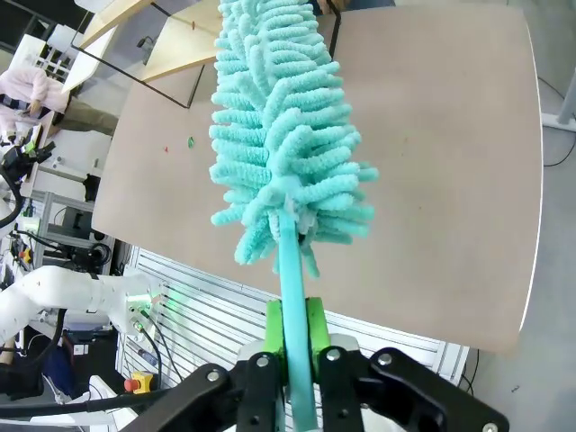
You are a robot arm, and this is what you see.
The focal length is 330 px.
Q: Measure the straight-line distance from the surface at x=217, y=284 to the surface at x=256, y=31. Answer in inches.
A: 25 in.
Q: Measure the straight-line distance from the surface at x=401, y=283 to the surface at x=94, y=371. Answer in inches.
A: 75 in.
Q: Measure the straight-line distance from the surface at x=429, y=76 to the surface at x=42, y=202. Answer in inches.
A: 81 in.
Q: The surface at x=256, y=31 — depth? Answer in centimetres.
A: 17 cm.
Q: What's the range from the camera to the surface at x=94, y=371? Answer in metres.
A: 1.61 m.
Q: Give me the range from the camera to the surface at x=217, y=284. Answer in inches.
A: 29 in.
